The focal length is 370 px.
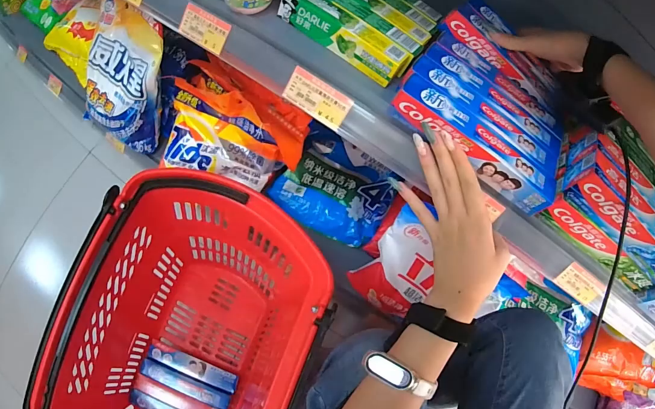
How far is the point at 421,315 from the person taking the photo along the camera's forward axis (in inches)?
12.31

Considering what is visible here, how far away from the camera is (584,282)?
347mm

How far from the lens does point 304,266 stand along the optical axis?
0.471 meters

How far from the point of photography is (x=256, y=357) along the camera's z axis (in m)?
0.603

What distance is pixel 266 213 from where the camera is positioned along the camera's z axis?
0.481 metres

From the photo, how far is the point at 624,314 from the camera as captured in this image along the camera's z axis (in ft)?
1.147

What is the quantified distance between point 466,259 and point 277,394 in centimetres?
27.5

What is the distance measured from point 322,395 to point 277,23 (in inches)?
15.43

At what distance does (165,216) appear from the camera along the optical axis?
1.674 feet

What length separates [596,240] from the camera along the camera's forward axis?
0.316 meters

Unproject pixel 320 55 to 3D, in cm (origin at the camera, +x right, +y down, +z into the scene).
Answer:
(-1.2, -14.9, 35.2)

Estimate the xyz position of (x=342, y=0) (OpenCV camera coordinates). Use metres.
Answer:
(0.007, -0.210, 0.343)

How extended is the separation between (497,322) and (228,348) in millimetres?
513

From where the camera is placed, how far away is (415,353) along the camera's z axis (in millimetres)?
296

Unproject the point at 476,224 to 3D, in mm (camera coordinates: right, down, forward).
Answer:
(135, 18, 316)

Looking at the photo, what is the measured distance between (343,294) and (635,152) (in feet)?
1.895

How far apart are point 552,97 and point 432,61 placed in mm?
165
